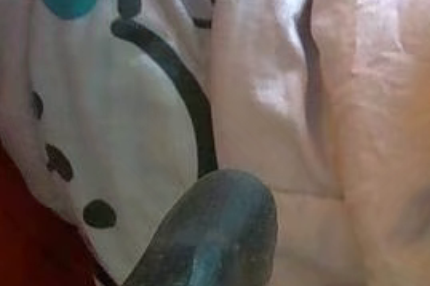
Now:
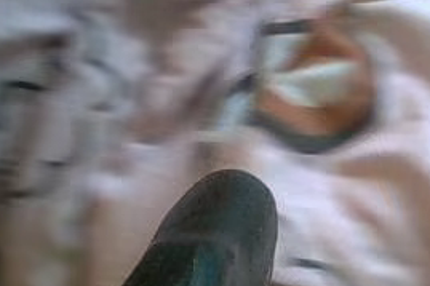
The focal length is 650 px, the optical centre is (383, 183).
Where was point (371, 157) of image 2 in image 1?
out of view
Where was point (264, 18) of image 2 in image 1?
out of view
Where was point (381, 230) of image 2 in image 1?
out of view
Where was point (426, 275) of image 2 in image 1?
out of view
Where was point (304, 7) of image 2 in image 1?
out of view
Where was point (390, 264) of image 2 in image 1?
out of view
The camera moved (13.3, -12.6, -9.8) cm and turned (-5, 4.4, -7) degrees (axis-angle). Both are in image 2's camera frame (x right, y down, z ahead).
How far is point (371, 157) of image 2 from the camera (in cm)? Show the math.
Match in image 1: out of view, so can't triangulate
Estimated depth ≈ 34.9 cm
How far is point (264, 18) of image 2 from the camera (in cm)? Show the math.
Match in image 1: out of view, so can't triangulate
Estimated depth ≈ 41.7 cm
